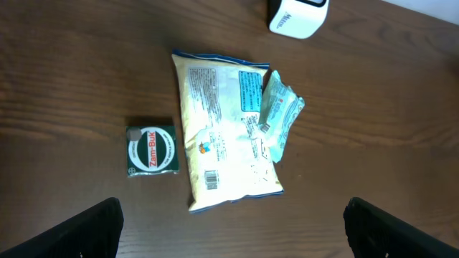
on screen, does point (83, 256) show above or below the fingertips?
Below
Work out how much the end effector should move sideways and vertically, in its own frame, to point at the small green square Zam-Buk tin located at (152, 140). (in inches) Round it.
Left: 4 in, down: 3 in
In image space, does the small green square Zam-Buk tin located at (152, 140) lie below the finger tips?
No
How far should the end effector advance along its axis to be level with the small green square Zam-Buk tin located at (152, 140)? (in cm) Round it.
Roughly 19 cm
